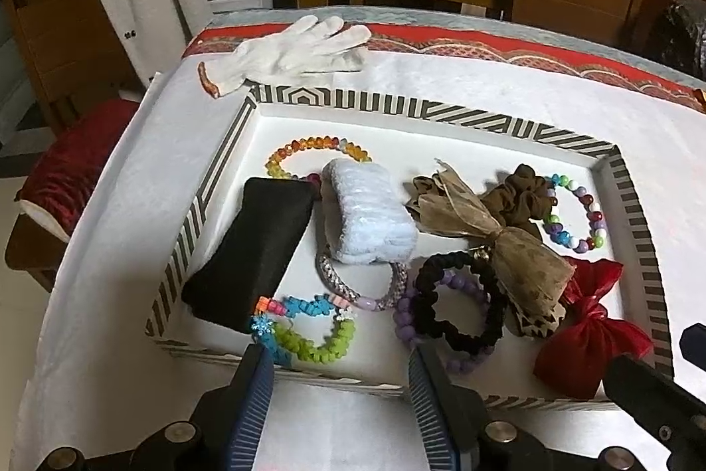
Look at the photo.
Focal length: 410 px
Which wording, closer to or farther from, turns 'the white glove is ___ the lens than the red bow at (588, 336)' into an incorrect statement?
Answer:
Closer to
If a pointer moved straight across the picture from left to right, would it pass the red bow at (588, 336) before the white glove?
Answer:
No
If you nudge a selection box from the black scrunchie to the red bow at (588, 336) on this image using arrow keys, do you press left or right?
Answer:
Right
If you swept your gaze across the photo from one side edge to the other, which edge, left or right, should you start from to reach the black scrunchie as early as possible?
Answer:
Right
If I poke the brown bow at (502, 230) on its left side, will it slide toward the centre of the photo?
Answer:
No
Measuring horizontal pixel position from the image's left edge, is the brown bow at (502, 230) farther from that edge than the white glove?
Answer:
Yes
